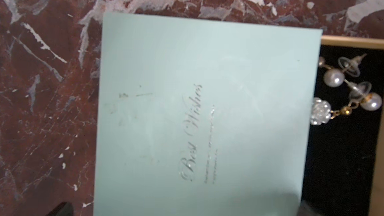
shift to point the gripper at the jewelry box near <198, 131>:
0.2 inches right, 1.1 inches up
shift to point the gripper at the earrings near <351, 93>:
3.5 inches right, 1.3 inches up
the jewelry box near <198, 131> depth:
3.8 inches
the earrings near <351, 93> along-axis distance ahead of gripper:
1.7 inches
